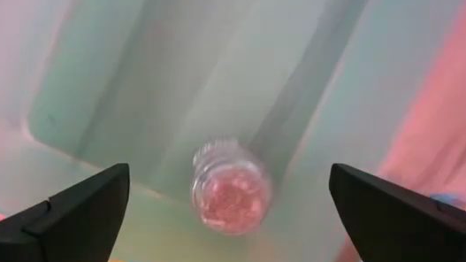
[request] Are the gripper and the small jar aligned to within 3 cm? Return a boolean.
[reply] true
